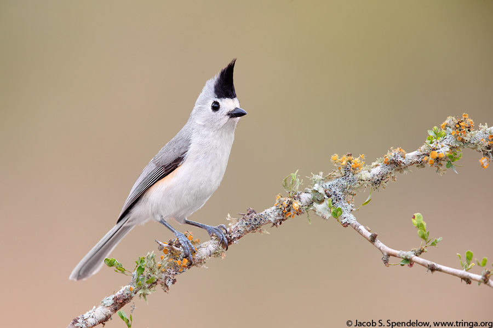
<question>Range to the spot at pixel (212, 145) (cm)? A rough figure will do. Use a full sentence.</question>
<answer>Seen from the camera, the spot at pixel (212, 145) lies at a depth of 30cm.</answer>
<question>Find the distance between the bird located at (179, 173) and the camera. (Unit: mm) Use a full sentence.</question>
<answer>The distance between the lens and the bird located at (179, 173) is 300mm.</answer>
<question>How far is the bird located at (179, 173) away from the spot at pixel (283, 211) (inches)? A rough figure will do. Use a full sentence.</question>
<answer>The distance separating the bird located at (179, 173) and the spot at pixel (283, 211) is roughly 3in.</answer>
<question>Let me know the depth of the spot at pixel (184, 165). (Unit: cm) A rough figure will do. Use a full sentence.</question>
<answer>The spot at pixel (184, 165) has a depth from the camera of 30cm.</answer>
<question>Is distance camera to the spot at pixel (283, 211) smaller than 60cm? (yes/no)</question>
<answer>Yes</answer>
